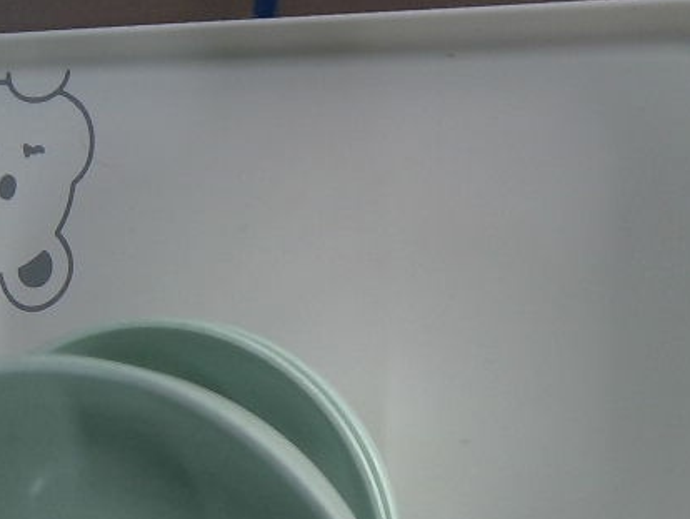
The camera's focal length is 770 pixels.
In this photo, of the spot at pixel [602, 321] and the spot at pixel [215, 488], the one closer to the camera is the spot at pixel [215, 488].
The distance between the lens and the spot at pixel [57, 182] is 0.313m.
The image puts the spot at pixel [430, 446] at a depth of 0.262m.
